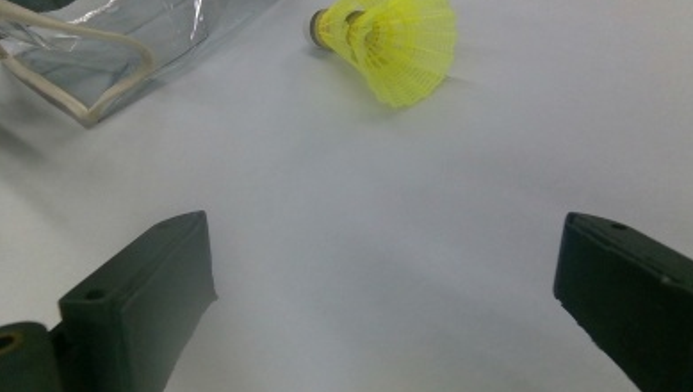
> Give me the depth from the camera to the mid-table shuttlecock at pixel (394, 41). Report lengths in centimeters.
25.2
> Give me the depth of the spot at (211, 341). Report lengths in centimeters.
17.0
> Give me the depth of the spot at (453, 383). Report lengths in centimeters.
14.1
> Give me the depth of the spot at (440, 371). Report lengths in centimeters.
14.5
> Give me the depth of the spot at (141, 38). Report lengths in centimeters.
36.2
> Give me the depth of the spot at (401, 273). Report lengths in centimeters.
17.2
